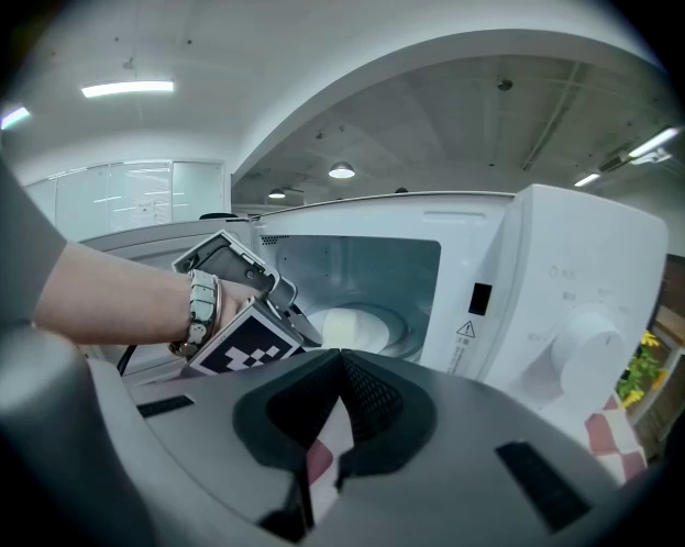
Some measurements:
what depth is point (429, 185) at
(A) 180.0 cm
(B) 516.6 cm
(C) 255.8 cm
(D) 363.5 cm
D
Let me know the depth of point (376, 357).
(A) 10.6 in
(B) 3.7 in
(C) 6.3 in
B
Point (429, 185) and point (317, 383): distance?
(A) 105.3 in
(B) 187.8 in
B
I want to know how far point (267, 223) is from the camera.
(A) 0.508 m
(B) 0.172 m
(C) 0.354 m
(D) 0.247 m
D
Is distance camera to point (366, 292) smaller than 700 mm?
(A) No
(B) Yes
B
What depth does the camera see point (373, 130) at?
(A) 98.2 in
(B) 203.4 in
A
